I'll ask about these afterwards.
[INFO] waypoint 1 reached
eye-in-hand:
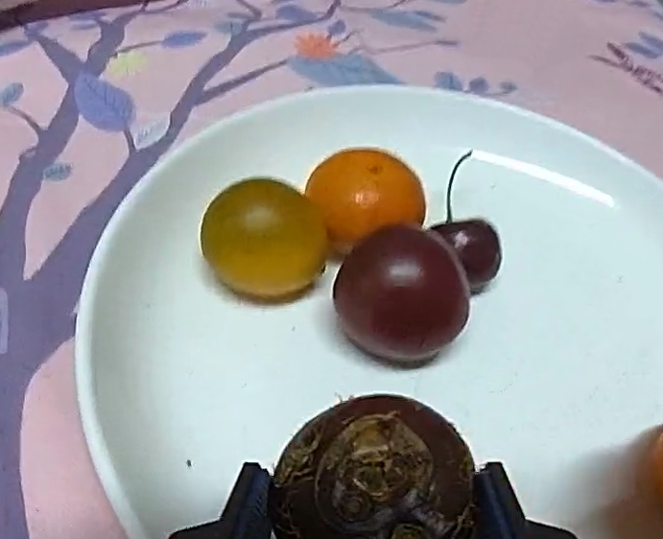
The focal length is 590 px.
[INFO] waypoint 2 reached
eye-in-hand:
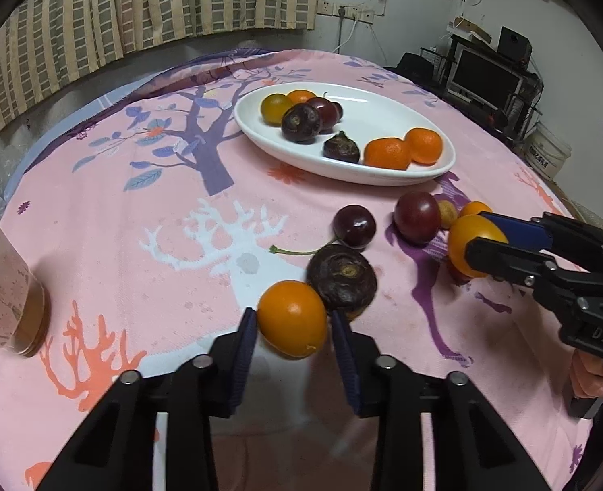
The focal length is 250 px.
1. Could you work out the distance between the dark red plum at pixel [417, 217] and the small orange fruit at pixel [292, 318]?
About 4.5 inches apart.
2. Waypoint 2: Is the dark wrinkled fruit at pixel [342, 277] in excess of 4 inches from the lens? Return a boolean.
true
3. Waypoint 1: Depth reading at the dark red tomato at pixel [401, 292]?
6.6 inches or so.
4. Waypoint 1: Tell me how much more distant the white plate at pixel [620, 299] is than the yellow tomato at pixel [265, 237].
1.7 inches farther.
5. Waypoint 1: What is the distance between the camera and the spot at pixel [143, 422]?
It's roughly 5.7 inches from the lens.
